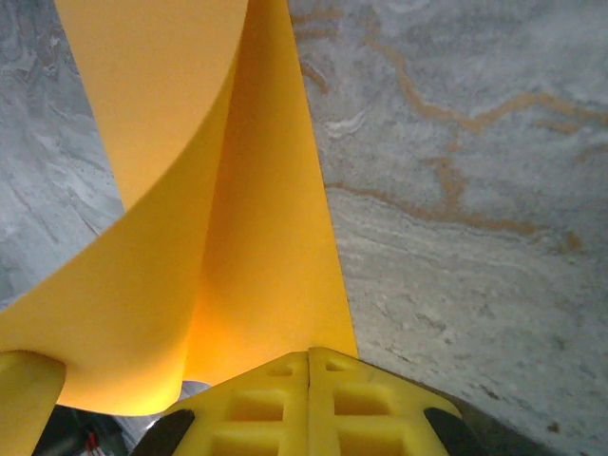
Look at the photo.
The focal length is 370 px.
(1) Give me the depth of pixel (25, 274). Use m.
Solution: 0.431 m.
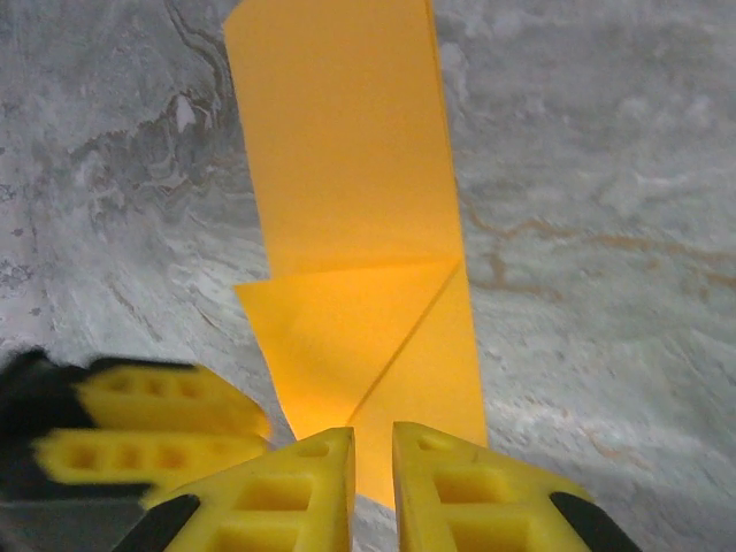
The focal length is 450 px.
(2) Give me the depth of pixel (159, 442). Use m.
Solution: 0.136 m.
